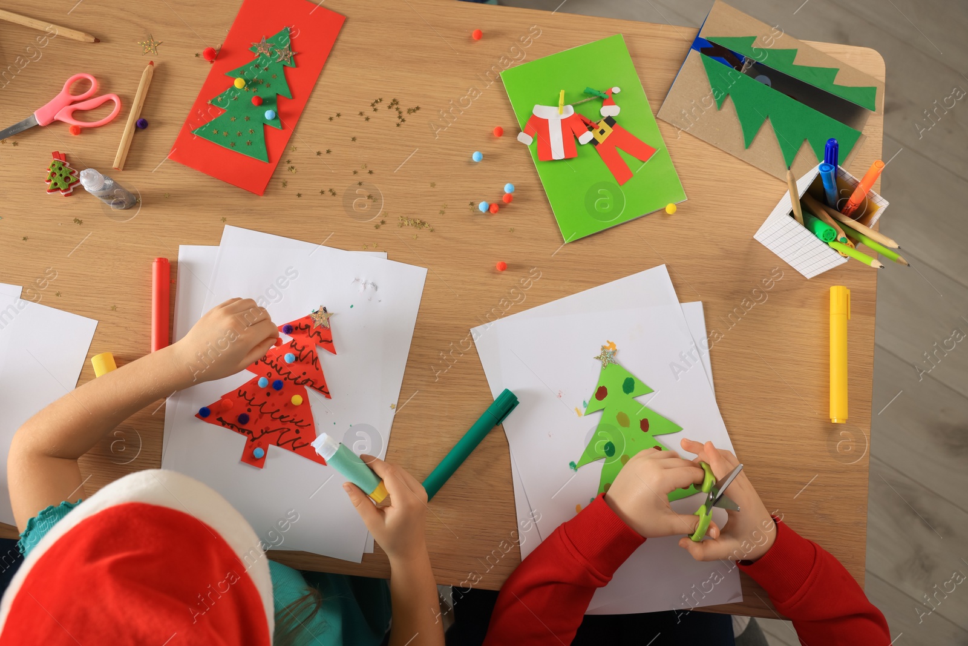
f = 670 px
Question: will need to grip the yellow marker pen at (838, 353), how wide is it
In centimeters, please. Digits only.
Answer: 1.5

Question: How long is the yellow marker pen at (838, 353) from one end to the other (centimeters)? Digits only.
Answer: 13.0

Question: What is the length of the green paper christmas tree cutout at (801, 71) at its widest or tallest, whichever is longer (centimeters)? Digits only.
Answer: 17.9

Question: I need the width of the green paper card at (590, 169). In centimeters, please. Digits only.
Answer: 12.3

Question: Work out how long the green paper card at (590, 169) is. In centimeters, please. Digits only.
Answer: 17.6

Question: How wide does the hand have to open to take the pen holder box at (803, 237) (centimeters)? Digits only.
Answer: 8.2

